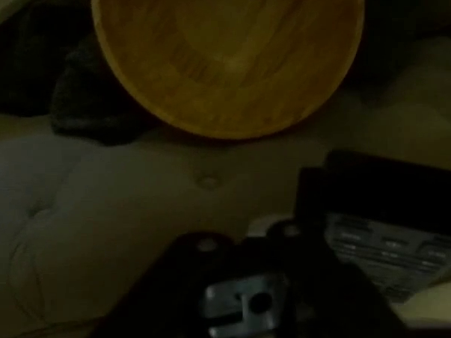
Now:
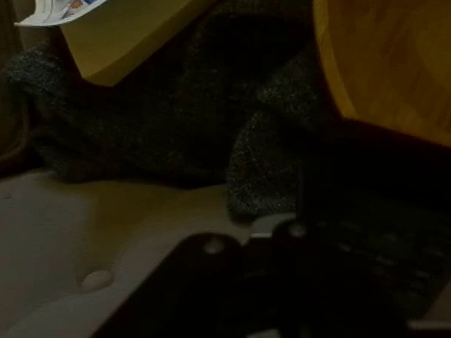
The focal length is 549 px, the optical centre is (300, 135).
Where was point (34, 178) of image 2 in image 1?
out of view
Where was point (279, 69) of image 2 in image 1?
[82, 39]
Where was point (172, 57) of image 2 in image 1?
[11, 29]
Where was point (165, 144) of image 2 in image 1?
[9, 87]
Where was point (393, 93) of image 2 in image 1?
[160, 56]
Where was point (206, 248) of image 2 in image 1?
on the gripper
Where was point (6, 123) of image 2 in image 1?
out of view
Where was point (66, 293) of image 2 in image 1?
out of view
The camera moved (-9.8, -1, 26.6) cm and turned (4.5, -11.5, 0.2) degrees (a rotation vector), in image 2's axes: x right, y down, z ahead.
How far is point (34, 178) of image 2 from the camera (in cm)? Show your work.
Match in image 1: out of view, so can't triangulate
Estimated depth ≈ 45.1 cm
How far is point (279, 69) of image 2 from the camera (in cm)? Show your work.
Match in image 1: (82, 39)
Lens distortion: small
Corrected for the turn = (82, 39) rotated by (-4.5, 11.5, -0.2) degrees = (203, 88)
Parallax in x = 203 - 279 = -76 px
Pixels from centre = 203 - 300 = -97 px
Depth = (focal length × move right - pixels from centre × move ahead) / parallax = (549 × (-9.8) - (-97) × 26.6) / (-76) = (-5380.2 - (-2580.2)) / (-76) = -2800 / (-76) = 36.8 cm
